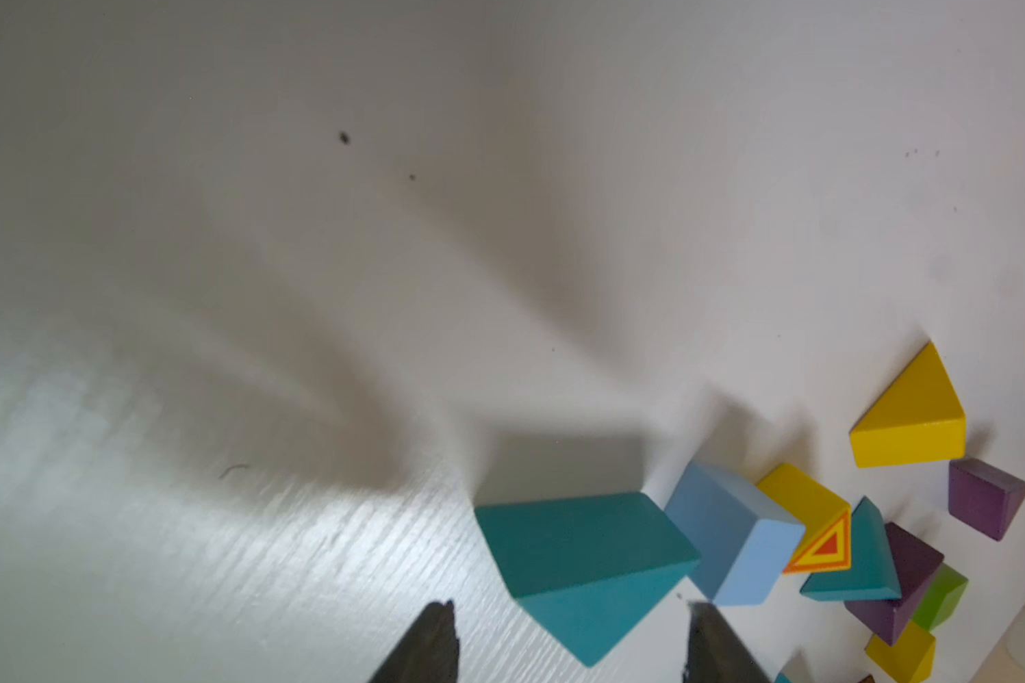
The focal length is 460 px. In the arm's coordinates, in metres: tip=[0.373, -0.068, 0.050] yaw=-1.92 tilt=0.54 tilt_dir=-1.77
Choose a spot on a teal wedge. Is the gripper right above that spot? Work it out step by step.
Teal wedge: at (585, 569)
Spot straight below the gripper: (554, 597)
Error right in the image: about 0.009 m
Error up in the image: about 0.000 m
Image right, in the arm's axes = (cos(yaw), sin(yaw)) = (cos(-1.92), sin(-1.92)) = (-0.342, -0.940)
Image up, in the arm's axes = (-sin(yaw), cos(yaw)) = (0.940, -0.342)
Move = error right * image right + error up * image up = 0.009 * (-0.342, -0.940) + 0.000 * (0.940, -0.342) = (-0.003, -0.008) m
Target = tip + move = (0.373, -0.068) + (-0.003, -0.008) = (0.370, -0.076) m
Length of the move = sqrt((-0.003)^2 + (-0.008)^2) = 0.009 m
Lined up (within 0.02 m)? 0.009 < 0.02, so yes
